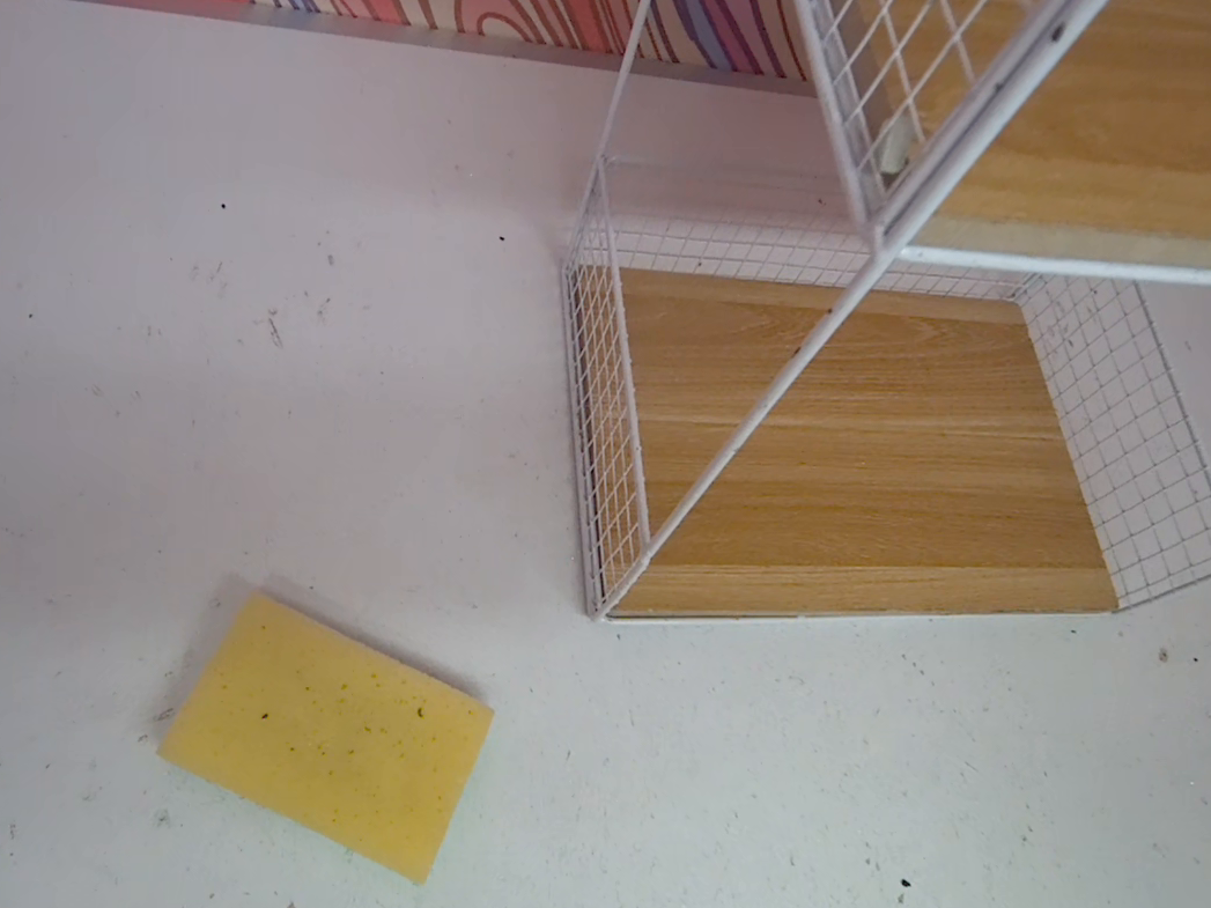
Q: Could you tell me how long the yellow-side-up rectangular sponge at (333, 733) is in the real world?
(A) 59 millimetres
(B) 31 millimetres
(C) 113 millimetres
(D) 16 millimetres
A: (C) 113 millimetres
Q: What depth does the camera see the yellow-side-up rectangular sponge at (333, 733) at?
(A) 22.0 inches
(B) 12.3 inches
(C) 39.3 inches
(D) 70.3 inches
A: (B) 12.3 inches
